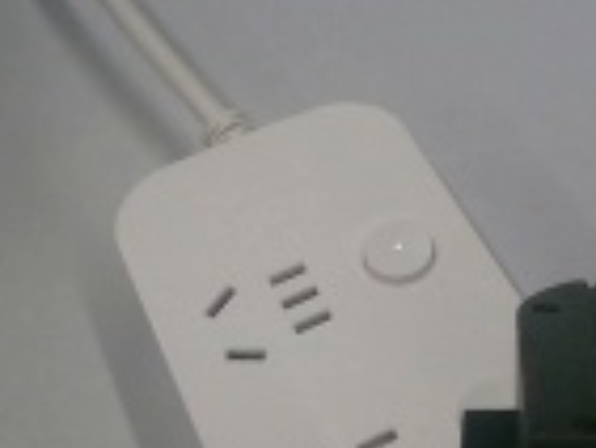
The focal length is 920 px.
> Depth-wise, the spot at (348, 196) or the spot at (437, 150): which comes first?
the spot at (348, 196)
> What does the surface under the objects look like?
Plain, smooth and grey
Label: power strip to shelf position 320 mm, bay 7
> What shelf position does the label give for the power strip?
320 mm
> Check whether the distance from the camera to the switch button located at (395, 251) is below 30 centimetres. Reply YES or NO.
YES
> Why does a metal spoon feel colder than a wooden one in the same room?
Metal conducts heat away from your hand faster than wood does.
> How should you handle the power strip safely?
Grip its casing, avoiding the slots and cord
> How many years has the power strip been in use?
I can't tell from the photo how long it has been in use.
